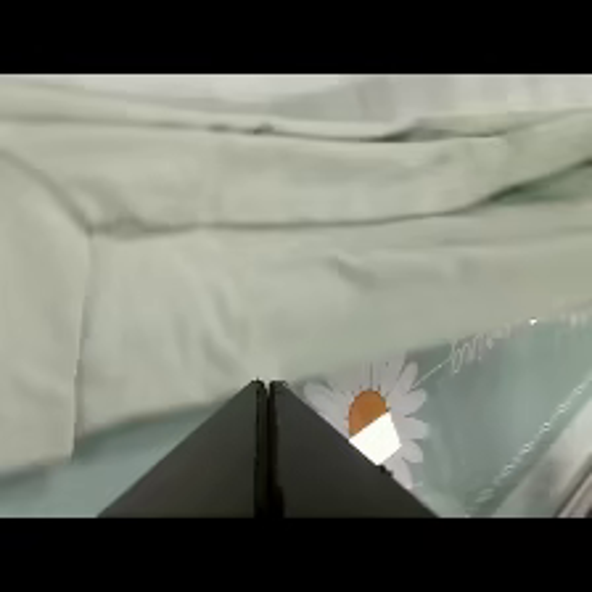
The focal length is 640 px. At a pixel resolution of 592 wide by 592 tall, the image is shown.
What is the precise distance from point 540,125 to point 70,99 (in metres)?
0.46

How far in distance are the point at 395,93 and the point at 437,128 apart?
0.05 m

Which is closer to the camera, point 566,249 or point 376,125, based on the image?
point 376,125

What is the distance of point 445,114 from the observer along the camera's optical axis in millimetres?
496

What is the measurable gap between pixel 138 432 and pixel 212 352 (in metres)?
0.06

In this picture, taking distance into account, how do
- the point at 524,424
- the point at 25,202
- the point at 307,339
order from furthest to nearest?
the point at 524,424, the point at 307,339, the point at 25,202

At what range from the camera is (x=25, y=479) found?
0.908ft

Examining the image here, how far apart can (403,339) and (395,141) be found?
0.470ft

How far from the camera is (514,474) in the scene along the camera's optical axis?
1.704 ft

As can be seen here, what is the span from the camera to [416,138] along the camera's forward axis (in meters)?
0.47

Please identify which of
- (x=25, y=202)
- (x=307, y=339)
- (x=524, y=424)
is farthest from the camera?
(x=524, y=424)

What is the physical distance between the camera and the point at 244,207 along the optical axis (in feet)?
1.19

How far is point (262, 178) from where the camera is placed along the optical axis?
373mm

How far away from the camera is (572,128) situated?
25.11 inches

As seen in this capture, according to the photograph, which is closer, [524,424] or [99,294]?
[99,294]

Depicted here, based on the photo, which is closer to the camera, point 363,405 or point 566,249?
point 363,405

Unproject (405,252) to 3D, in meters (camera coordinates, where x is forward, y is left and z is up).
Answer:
(0.455, -0.093, 0.038)

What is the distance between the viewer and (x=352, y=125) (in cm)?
42.7

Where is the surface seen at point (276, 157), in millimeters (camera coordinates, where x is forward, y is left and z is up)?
(381, 0, 89)

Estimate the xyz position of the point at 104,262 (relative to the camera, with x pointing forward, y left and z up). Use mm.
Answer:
(306, 83, 21)

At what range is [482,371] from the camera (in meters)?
0.50

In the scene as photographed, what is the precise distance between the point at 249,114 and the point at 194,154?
0.05 meters

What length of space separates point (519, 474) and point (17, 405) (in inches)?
16.20
